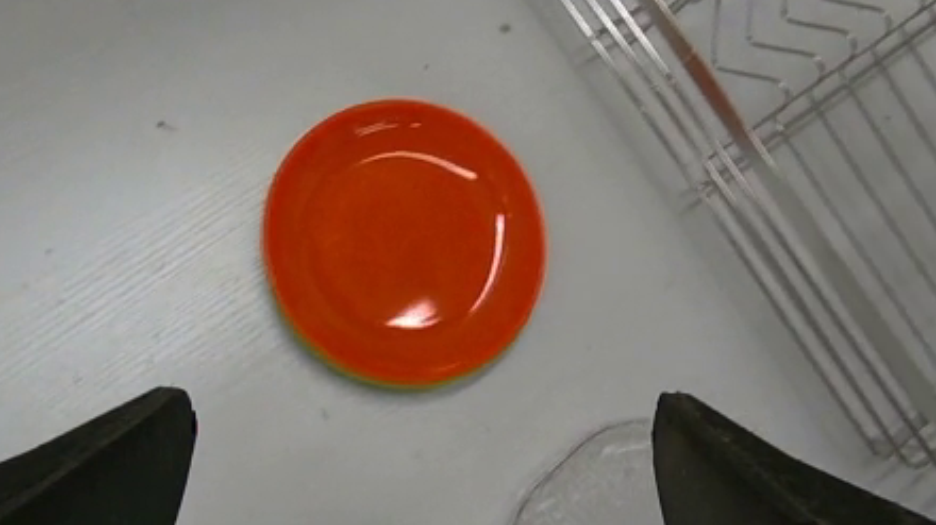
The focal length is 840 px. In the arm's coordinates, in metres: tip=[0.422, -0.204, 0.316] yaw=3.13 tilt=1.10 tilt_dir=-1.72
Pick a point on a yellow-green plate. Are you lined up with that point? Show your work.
Yellow-green plate: at (396, 379)
Where the gripper would land if it went straight down: (300, 455)
Error right in the image ≈ 0.046 m
Error up in the image ≈ 0.038 m
Image right, in the arm's axes = (cos(yaw), sin(yaw)) = (cos(3.13), sin(3.13)) = (-1.000, 0.012)
Image up, in the arm's axes = (-sin(yaw), cos(yaw)) = (-0.012, -1.000)
Move = error right · image right + error up · image up = 0.046 · (-1.000, 0.012) + 0.038 · (-0.012, -1.000) = (-0.046, -0.037) m
New position = tip + move = (0.422, -0.204) + (-0.046, -0.037) = (0.376, -0.241) m
Length of the move = √((-0.046)² + (-0.037)²) = 0.059 m
Lined up (within 0.02 m)? 0.059 ≥ 0.02, so no
